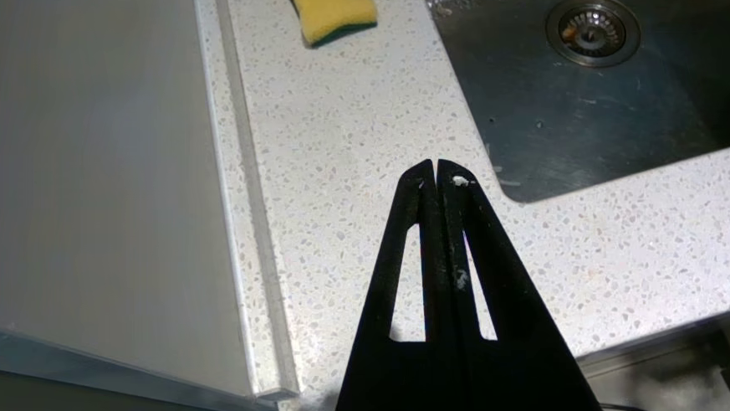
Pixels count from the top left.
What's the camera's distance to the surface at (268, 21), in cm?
43.6

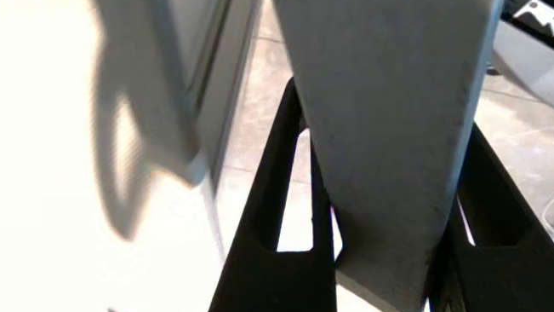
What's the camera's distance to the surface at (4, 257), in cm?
38.4

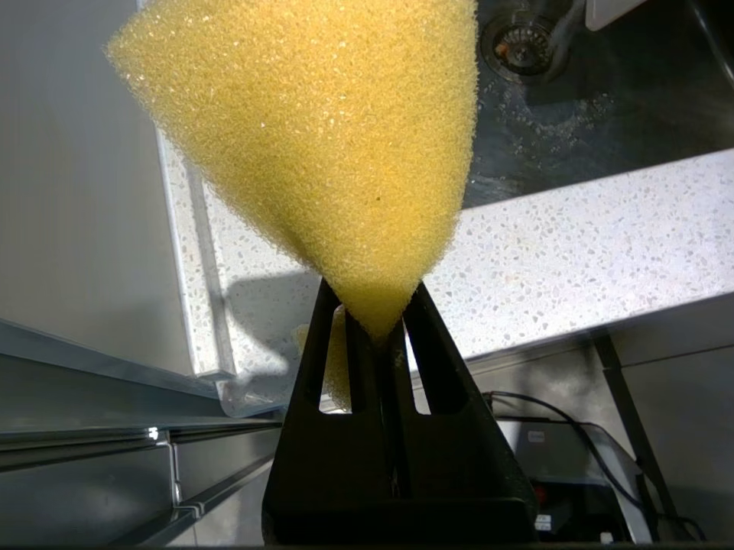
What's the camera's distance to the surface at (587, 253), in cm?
32.7

